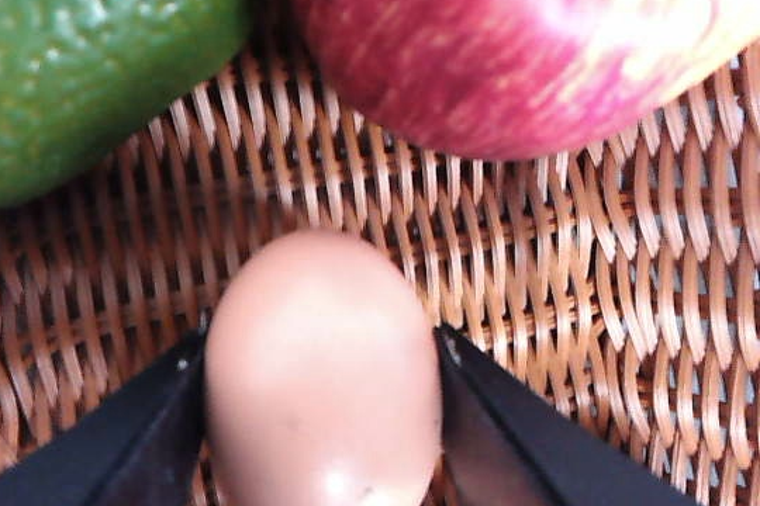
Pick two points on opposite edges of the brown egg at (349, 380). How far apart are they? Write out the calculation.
Real span ~ 3.8 cm
Edges: (207, 380), (438, 380)
Span in the image = 438 - 207 = 231 px
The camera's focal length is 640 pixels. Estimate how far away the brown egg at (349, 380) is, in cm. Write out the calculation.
Distance from the camera = focal length * real span / span in the image = 640 * 3.8 / 231 = 10.5 cm
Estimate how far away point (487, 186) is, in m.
0.142
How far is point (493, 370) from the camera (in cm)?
10.4
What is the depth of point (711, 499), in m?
0.136
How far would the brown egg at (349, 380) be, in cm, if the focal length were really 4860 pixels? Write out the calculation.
Distance from the camera = focal length * real span / span in the image = 4860 * 3.8 / 231 = 79.9 cm
